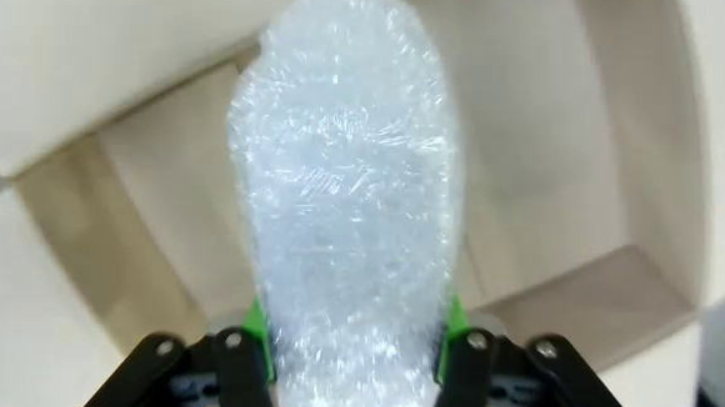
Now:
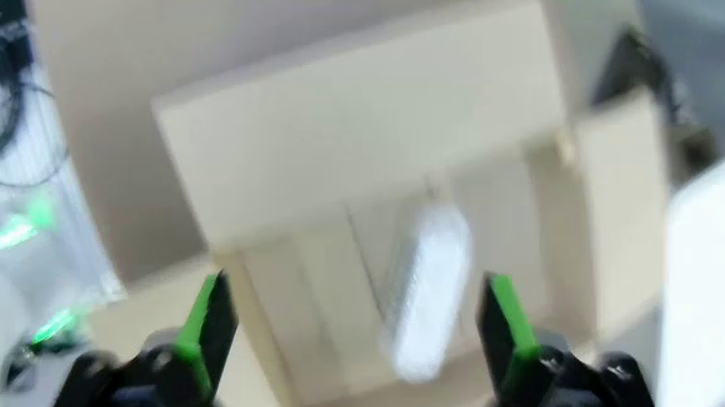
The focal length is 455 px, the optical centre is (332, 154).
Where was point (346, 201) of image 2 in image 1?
[155, 76]
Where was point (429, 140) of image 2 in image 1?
out of view
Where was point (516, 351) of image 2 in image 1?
on the gripper
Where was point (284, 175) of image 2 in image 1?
[46, 45]
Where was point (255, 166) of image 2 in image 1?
[9, 40]
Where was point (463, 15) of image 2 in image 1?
out of view
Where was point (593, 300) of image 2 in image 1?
[700, 253]
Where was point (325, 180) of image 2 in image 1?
[108, 41]
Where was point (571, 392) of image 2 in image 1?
on the gripper
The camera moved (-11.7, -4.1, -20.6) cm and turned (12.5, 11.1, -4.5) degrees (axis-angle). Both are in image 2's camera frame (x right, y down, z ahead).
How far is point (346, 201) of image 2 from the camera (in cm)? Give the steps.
In image 1: (155, 76)
Lens distortion: too large to triangulate
Depth ≈ 37.0 cm
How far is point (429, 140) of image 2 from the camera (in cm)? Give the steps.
In image 1: out of view, so can't triangulate
Depth ≈ 36.9 cm
